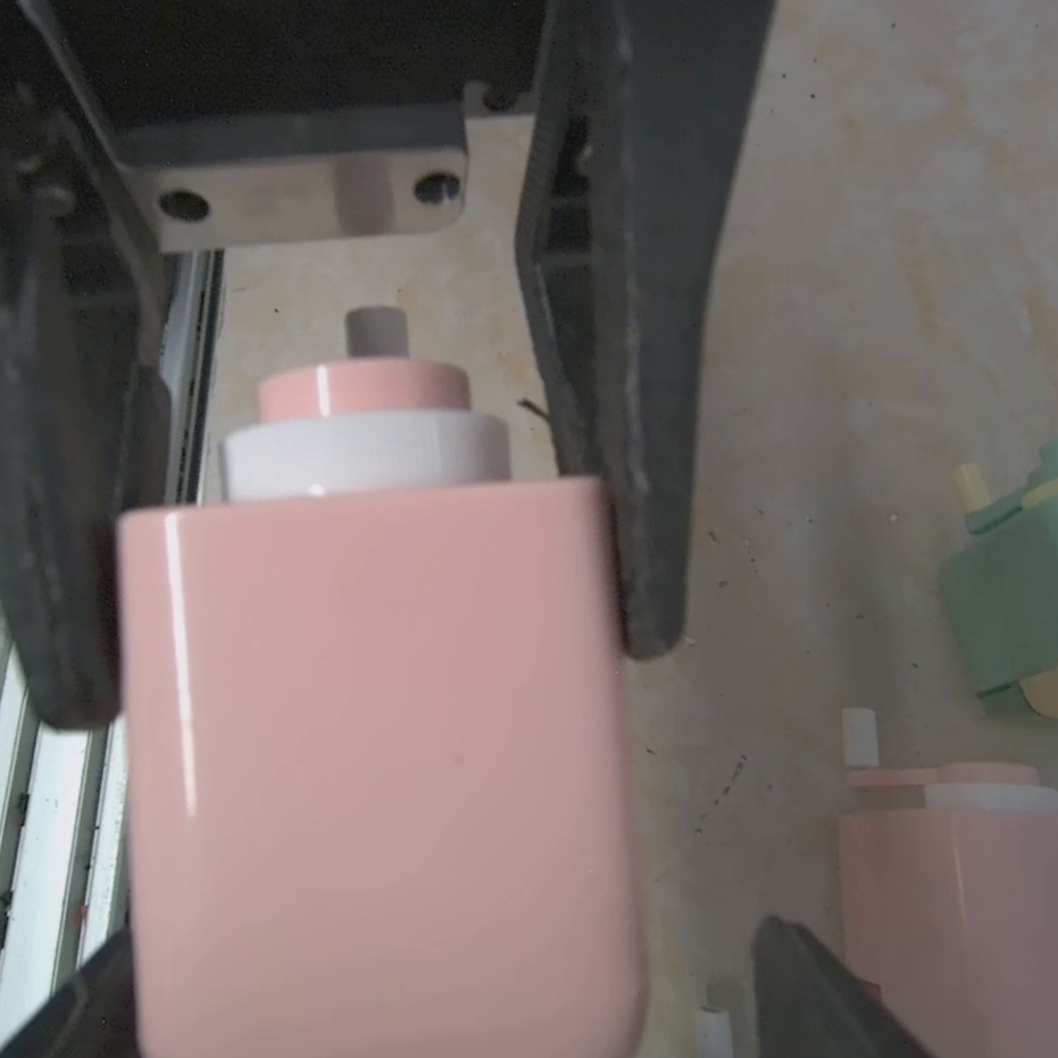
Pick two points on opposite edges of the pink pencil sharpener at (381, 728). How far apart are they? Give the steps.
Real size ≈ 4.8 cm
Opposite edges: (129, 743), (624, 714)
Size in the image = √((624 − 129)² + (743 − 714)²) = 496 px
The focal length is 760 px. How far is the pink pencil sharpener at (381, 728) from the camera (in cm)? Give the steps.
Distance from the camera = focal length × real size / size in the image = 760 × 4.8 / 496 = 7.4 cm
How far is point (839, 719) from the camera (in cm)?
29.8
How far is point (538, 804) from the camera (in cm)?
7.4
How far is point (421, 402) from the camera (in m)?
0.079
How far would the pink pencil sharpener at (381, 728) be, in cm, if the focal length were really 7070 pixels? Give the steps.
Distance from the camera = focal length × real size / size in the image = 7070 × 4.8 / 496 = 68.4 cm
